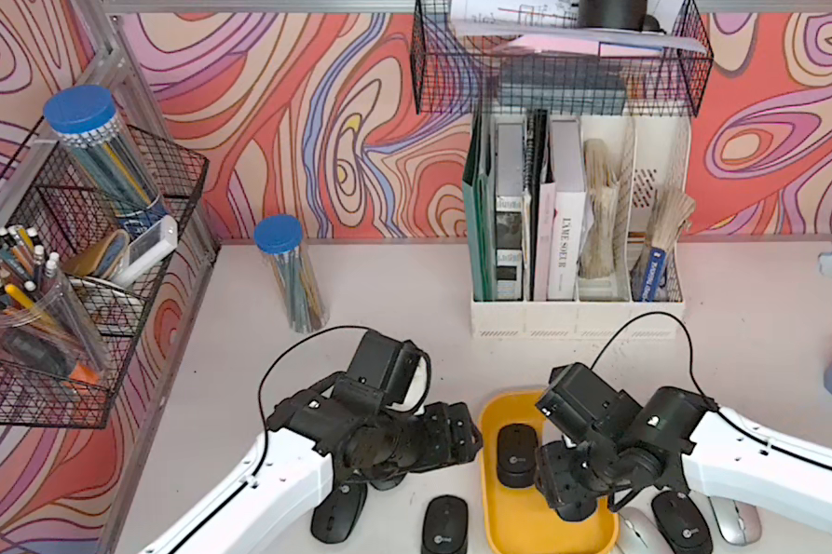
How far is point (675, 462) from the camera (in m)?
0.558
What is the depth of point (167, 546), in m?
0.459
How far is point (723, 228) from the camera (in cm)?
125.2
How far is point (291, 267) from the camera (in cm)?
99.3
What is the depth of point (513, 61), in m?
0.795
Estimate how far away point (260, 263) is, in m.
0.976
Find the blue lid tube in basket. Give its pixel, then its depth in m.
(86, 121), 0.706 m
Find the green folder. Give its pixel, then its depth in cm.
(480, 187), 88.3 cm
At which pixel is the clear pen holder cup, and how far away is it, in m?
(7, 277), 0.609 m
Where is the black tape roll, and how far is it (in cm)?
(597, 11), 84.0 cm
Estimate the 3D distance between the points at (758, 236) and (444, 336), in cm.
62.7
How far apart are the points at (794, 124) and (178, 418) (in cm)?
107.7
